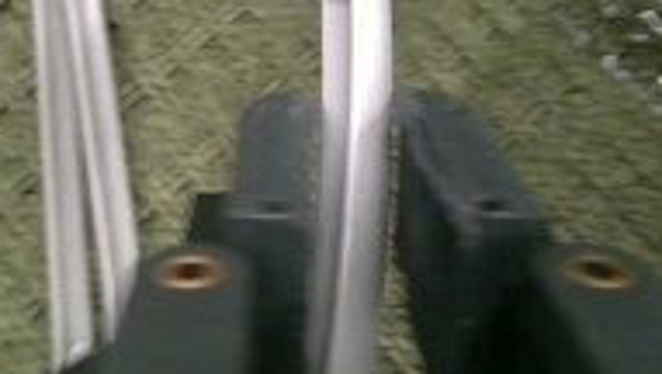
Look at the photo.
What's the depth of the surface at (84, 240) in this frame? Answer in metres. Just the number.
0.196

Is the surface at (455, 226) more distant from the camera than 0.04 m? Return a boolean.
true

depth from camera for the surface at (84, 292)
Answer in metres. Just the number.
0.194

the camera and the surface at (507, 43) less than 0.39 m apart? Return a boolean.
true

how far is it the surface at (542, 157) to the surface at (84, 292)
Answer in metres. Just the number.
0.129

